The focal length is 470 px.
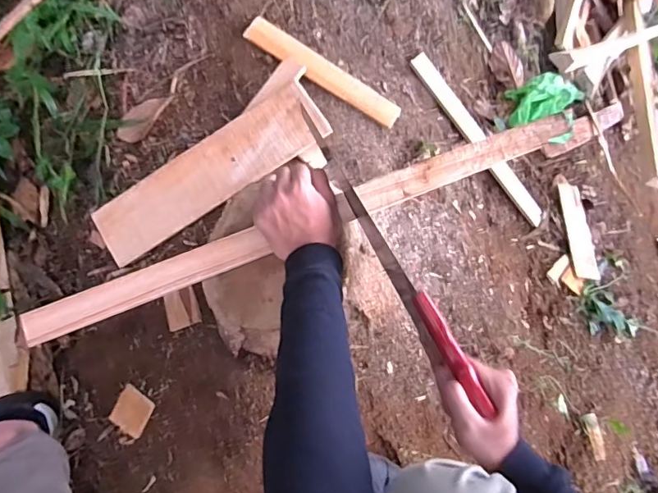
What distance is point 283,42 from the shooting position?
2.611ft

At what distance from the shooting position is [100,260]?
784 mm

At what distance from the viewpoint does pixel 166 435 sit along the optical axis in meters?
0.689

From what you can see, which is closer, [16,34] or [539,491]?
[539,491]

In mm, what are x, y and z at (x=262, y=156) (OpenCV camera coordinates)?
(-105, -142, 749)

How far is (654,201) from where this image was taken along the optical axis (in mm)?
1079

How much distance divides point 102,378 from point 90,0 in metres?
0.625

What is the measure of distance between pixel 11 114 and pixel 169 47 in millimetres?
321

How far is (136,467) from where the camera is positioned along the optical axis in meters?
0.697

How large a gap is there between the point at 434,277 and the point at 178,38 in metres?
0.590

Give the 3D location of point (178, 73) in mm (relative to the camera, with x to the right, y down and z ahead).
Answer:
(-253, -292, 809)

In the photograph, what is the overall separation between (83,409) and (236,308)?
1.331 feet

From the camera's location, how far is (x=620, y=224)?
0.992 m

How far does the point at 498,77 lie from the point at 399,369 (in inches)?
26.81

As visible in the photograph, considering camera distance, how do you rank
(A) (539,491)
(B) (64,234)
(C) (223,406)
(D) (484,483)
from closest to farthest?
(D) (484,483), (A) (539,491), (C) (223,406), (B) (64,234)

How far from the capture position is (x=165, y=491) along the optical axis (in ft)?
2.183

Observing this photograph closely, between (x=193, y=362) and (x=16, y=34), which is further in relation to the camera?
(x=16, y=34)

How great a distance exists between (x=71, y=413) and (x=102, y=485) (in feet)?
0.421

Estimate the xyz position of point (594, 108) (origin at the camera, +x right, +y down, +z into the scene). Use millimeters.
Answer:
(609, -316, 1076)

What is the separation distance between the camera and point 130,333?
729 mm

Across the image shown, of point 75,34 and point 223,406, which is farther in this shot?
point 75,34

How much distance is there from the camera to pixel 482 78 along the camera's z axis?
1.004 m

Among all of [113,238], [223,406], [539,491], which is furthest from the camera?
[113,238]
